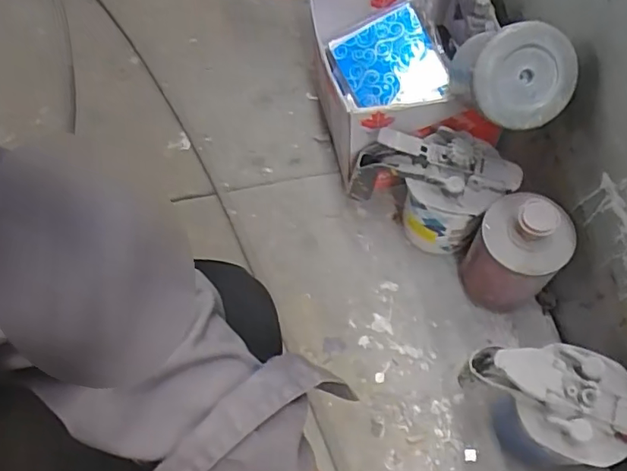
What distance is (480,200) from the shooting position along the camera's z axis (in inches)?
25.68

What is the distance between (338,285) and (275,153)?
243 mm

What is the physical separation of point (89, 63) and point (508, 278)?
2.594 ft

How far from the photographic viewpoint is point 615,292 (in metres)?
0.58

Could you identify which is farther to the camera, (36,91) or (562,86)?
(36,91)

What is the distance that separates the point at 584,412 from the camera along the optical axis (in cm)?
52.8

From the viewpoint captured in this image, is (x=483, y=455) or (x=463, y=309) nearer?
(x=483, y=455)

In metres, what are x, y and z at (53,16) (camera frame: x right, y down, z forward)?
(-0.461, -0.388, 0.984)

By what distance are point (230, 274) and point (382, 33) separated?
1.527 ft

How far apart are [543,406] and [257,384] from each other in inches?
13.29

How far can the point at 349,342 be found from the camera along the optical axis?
0.73 metres

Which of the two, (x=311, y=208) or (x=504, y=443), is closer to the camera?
(x=504, y=443)

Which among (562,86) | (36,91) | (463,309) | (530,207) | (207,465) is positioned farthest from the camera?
(36,91)

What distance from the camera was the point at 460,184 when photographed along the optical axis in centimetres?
63.7

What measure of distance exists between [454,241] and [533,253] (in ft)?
0.47

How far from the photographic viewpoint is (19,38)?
983 mm

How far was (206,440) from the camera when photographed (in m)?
0.30

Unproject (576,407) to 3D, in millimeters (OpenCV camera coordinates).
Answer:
(251, 164, 529)

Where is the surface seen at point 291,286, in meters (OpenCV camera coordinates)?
(-0.030, 0.071, 0.776)

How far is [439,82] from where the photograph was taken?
2.505 ft

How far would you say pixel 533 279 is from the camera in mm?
629

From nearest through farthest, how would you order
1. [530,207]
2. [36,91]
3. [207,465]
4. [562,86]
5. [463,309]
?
[207,465] < [562,86] < [530,207] < [463,309] < [36,91]

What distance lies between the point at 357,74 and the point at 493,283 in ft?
1.15
